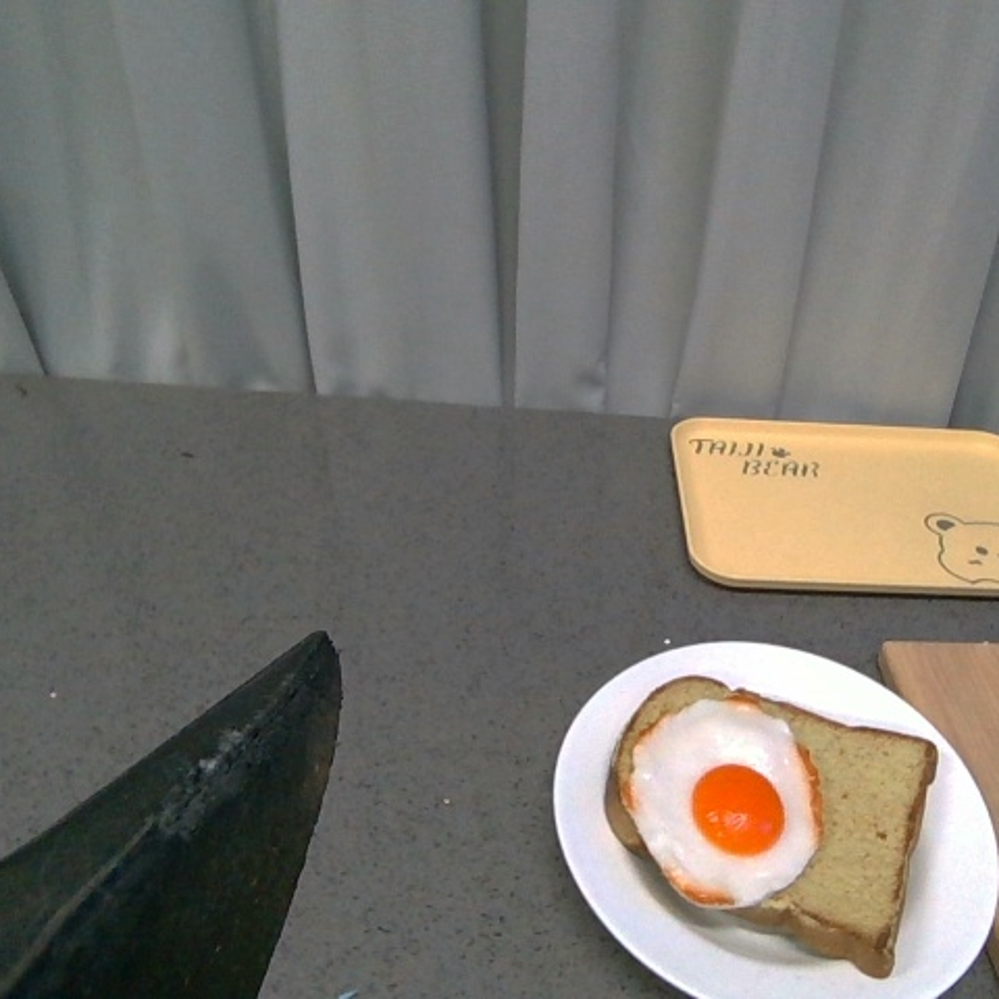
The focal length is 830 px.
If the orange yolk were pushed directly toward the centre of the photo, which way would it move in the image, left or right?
left
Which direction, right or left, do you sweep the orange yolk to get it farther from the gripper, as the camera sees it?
right
